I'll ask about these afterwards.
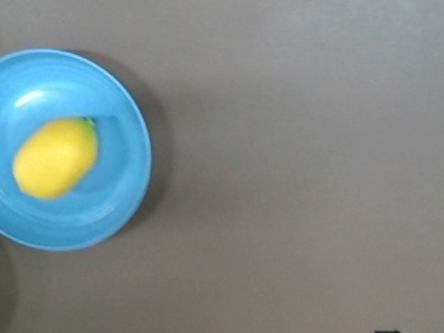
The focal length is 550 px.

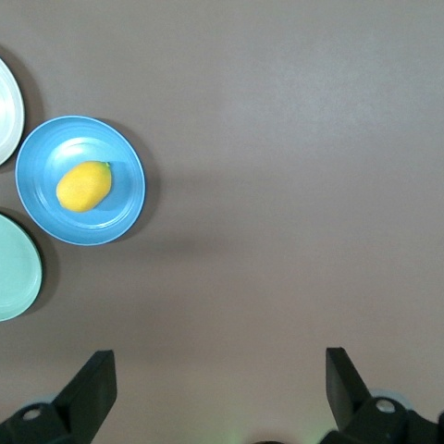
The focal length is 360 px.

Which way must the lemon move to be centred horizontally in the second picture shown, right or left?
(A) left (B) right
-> (B) right
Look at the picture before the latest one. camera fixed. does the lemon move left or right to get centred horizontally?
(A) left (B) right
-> (B) right
